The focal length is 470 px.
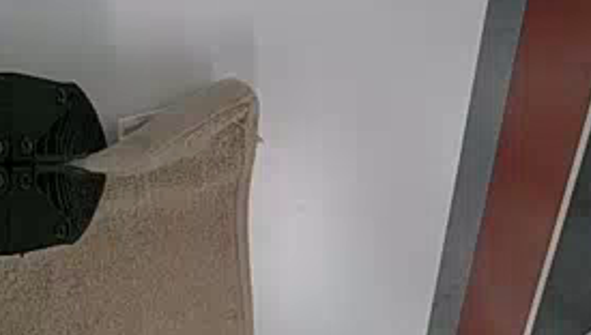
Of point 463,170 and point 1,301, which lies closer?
point 1,301

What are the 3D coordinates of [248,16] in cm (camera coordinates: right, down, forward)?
(-2.5, -8.0, 24.3)

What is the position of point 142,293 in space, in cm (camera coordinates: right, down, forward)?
(-8.7, 7.1, 25.8)

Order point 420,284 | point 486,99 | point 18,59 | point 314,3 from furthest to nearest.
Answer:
point 486,99
point 420,284
point 314,3
point 18,59

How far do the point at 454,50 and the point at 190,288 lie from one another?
25.4cm

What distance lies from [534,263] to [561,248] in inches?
14.15

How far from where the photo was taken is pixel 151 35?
0.709 feet

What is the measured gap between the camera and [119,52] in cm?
21.0

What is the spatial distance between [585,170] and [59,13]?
10.565 feet

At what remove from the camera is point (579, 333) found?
400.9 cm

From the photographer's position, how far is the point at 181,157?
0.789 feet

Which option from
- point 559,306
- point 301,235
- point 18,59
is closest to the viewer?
point 18,59

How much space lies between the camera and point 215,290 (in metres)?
0.290

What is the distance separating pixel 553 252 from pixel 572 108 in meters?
0.988

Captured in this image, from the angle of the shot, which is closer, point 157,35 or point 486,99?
point 157,35

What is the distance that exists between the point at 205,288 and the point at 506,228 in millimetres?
2445

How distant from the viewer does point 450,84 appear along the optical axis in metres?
0.365

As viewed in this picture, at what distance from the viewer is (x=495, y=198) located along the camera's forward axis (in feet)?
7.393

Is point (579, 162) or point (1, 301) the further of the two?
point (579, 162)

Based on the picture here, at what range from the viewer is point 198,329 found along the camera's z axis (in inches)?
11.53

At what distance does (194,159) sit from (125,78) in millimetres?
56

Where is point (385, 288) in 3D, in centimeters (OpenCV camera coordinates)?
(7.8, 10.6, 41.3)

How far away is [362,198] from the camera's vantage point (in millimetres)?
351
